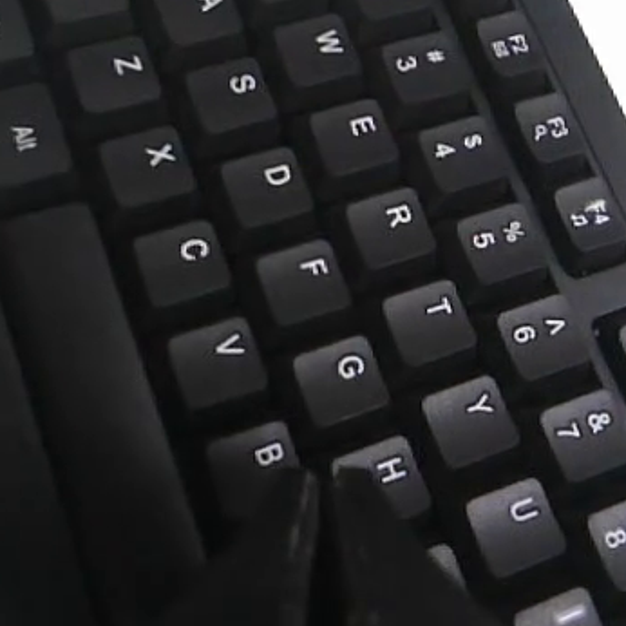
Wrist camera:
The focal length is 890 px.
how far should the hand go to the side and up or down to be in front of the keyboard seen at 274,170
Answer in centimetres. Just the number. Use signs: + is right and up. -0.7, 4.5
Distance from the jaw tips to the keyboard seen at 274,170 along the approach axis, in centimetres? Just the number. 5.9
